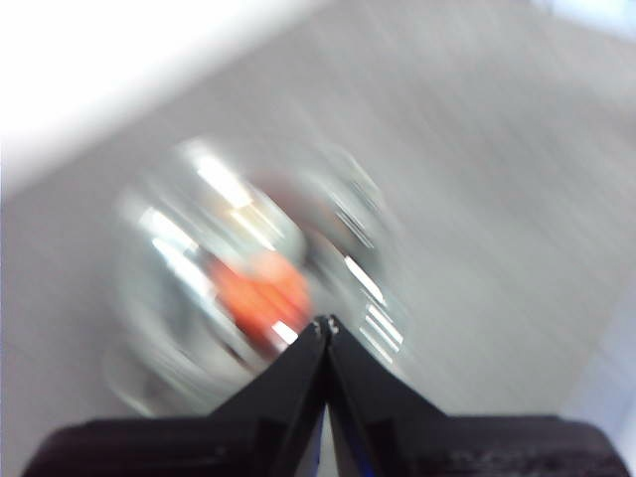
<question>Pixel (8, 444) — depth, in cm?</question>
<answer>Approx. 46.7cm</answer>
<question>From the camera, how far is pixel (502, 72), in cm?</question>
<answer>Approx. 79.1cm</answer>
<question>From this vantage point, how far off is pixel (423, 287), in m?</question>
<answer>Approx. 0.546m</answer>
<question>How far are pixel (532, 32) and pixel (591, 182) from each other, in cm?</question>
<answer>Approx. 38.8cm</answer>
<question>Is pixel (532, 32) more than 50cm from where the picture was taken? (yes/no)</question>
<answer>Yes</answer>
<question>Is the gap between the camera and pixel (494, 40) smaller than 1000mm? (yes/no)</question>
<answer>Yes</answer>
